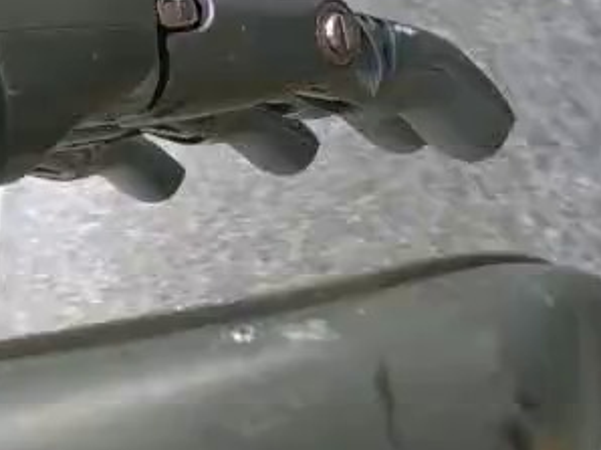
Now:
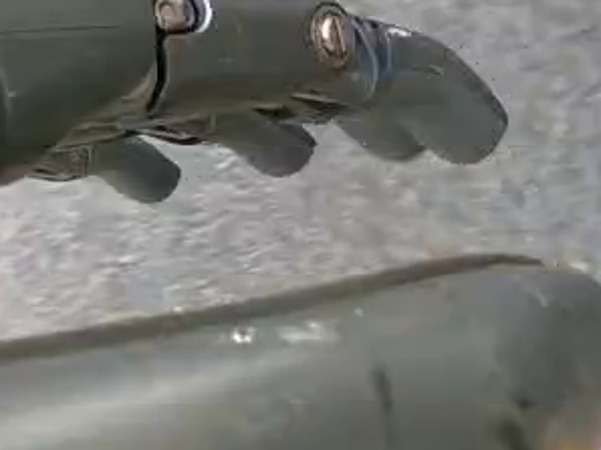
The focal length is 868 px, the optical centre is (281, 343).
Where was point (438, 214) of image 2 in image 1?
[584, 251]
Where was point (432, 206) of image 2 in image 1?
[576, 243]
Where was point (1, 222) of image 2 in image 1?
[140, 295]
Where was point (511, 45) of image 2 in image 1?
out of view
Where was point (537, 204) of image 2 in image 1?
out of view
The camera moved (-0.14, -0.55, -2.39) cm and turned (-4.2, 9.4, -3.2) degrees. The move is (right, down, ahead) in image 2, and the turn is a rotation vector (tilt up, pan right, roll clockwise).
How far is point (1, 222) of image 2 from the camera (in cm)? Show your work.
In image 1: (140, 295)
Lens distortion: small
With the camera's turn undone = (140, 295) rotated by (4.2, -9.4, 3.2) degrees = (-8, 215)
Disparity in x = -8 - 1 = -9 px, too small to triangulate
Depth by eye ≈ 118.8 cm
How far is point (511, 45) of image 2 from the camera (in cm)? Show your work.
In image 1: out of view, so can't triangulate
Depth by eye ≈ 75.7 cm
